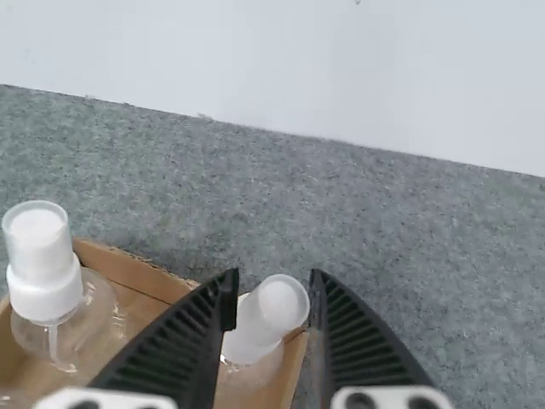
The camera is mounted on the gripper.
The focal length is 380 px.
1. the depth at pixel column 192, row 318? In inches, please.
Roughly 4 inches.
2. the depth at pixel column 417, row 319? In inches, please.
Roughly 12 inches.
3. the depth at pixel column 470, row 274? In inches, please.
Roughly 13 inches.
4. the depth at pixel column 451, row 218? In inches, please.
Roughly 14 inches.
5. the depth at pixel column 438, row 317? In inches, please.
Roughly 12 inches.
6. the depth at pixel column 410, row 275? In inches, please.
Roughly 13 inches.
